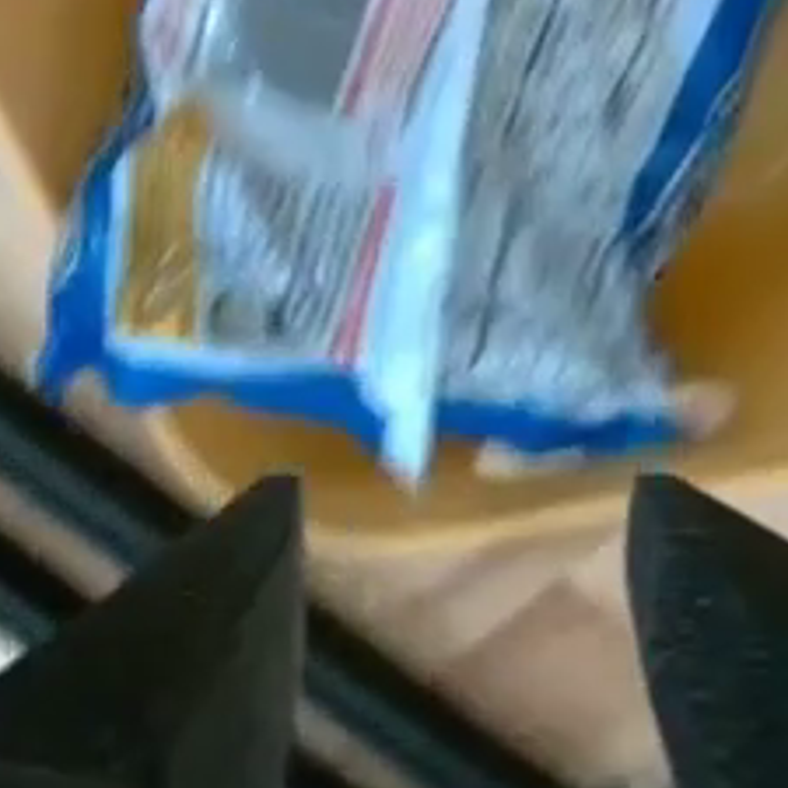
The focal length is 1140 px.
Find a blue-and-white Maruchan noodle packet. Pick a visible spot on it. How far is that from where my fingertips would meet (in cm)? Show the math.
Where the fingertips would meet: pixel (462, 518), depth ≈ 11.0 cm
Blue-and-white Maruchan noodle packet: pixel (436, 68), depth ≈ 16.9 cm
Ahead = object depth - fingertip depth = 16.9 - 11.0 = 5.9 cm
Right of the fingertips ≈ 0.2 cm
Down from the fingertips ≈ -5.7 cm
Straight-line distance = √(ahead² + right² + down²) = √(5.9² + 0.2² + (-5.7)²) = 8.2 cm
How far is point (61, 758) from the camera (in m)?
0.06
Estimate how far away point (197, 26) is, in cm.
18.2
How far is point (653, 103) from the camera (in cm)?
18.1
